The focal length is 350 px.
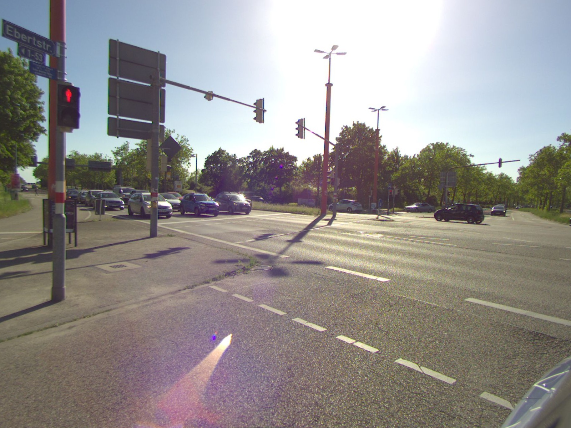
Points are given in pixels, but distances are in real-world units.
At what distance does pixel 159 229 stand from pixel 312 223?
842cm

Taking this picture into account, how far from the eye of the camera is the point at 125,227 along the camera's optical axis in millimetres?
14434

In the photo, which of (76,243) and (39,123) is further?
(39,123)

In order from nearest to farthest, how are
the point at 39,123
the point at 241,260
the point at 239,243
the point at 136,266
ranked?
the point at 136,266 < the point at 241,260 < the point at 239,243 < the point at 39,123

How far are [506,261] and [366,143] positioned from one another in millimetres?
51730

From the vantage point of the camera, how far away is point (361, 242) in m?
12.3

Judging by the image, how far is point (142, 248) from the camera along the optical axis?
30.9 feet

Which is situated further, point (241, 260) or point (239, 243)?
point (239, 243)

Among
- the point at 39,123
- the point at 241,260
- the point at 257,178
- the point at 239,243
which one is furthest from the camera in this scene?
the point at 257,178

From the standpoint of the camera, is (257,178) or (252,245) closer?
(252,245)

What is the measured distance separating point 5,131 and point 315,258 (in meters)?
31.5

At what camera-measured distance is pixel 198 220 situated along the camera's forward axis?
761 inches

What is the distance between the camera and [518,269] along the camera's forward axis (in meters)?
8.43

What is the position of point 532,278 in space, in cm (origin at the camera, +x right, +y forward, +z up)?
(501, 760, -126)

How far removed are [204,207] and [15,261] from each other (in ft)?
52.6

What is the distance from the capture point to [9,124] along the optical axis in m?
26.5

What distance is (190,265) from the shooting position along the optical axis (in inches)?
293

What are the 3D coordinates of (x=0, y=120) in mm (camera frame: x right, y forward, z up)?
(-21441, 25140, 6787)

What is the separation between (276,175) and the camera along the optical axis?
253 ft

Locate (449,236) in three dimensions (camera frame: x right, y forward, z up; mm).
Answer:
(6658, 14927, -888)

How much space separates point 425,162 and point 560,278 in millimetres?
58773

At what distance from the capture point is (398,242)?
502 inches

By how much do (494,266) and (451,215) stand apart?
72.2 ft
